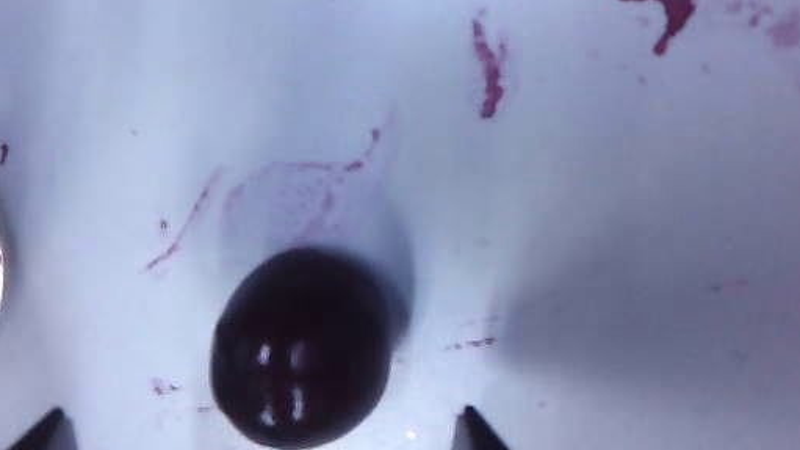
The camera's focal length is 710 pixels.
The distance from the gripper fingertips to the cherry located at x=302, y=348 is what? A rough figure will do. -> Approximately 1cm.
